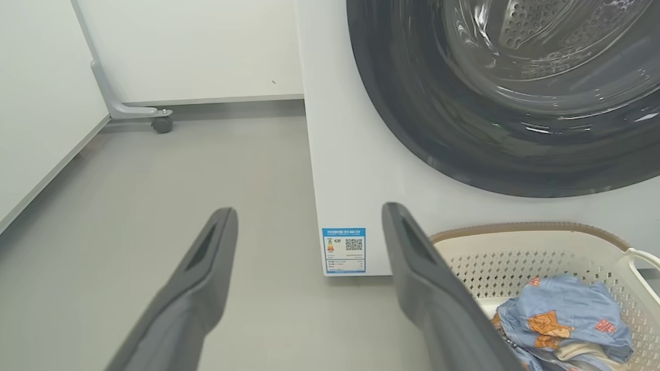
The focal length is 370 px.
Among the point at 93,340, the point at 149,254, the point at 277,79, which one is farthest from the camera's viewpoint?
the point at 277,79

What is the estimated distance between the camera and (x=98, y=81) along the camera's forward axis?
3.073 feet

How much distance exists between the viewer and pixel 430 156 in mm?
443

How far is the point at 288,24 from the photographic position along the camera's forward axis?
89.7 centimetres

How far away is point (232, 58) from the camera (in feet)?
3.124

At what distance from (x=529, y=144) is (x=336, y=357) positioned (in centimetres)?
37.4

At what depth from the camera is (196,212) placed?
2.568 feet

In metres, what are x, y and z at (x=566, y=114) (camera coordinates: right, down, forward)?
(0.268, -0.081, 0.438)

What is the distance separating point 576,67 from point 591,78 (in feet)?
0.071

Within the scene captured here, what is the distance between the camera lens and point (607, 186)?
45.1cm

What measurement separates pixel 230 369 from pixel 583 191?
504 mm

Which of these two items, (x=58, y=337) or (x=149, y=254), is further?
(x=149, y=254)

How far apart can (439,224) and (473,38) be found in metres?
0.258

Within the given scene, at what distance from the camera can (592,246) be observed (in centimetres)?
53.4

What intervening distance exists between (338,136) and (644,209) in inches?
16.85

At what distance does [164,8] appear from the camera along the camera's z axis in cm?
85.6

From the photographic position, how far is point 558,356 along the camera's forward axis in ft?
1.579

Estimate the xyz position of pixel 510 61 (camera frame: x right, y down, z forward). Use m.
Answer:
(0.208, -0.144, 0.436)

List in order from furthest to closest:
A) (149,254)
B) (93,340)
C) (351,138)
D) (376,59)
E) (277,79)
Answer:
(277,79) > (149,254) > (93,340) > (351,138) > (376,59)

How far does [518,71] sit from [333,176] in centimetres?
25.4

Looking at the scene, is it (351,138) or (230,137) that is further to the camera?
(230,137)

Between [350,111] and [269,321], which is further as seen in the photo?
[269,321]

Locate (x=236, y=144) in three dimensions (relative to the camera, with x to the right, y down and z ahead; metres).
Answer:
(-0.246, -0.109, 0.981)
